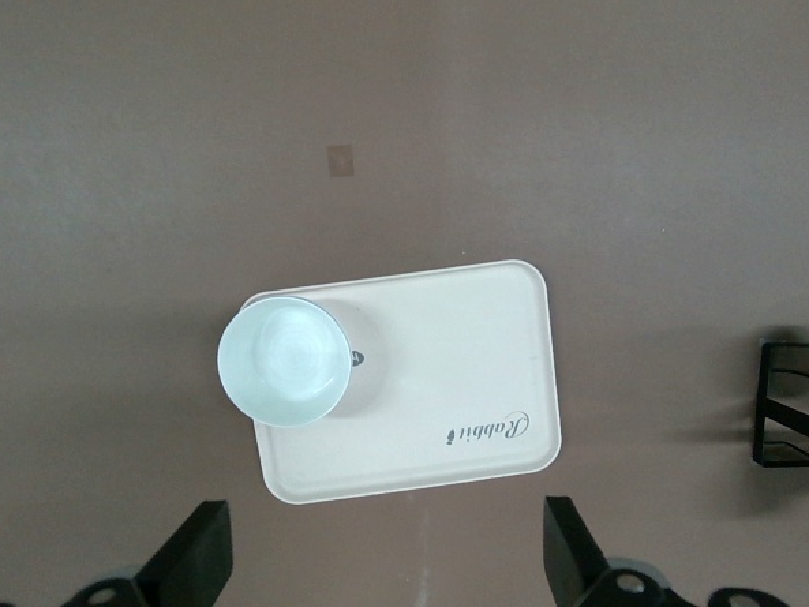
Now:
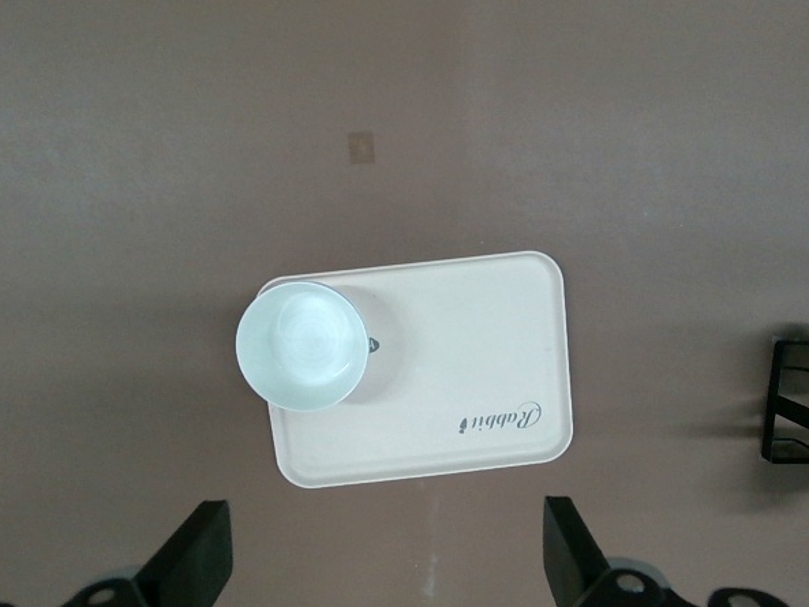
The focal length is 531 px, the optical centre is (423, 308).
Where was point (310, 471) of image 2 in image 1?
[297, 487]
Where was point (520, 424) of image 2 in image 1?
[508, 434]
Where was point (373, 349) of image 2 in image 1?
[357, 363]
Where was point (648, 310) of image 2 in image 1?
[633, 316]
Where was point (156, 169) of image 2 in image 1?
[136, 188]
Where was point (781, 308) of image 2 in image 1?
[767, 311]
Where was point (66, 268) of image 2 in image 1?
[47, 288]
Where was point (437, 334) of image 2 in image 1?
[421, 346]
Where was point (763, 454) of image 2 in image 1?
[754, 458]
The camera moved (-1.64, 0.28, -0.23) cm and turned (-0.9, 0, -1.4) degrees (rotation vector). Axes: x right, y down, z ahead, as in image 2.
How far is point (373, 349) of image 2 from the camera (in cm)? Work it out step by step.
Match in image 1: (357, 363)
Lens distortion: small
Without the rotation = (357, 363) rotated by (0.9, 0, 1.4) degrees = (356, 353)
Parallax in x = 356 - 373 = -17 px
Pixels from centre = 356 - 423 = -67 px
Depth = (focal length * move right - pixels from centre * move ahead) / parallax = (531 * (-1.64) - (-67) * (-0.23)) / (-17) = (-870.84 - 15.41) / (-17) = -886.25 / (-17) = 52.1 cm
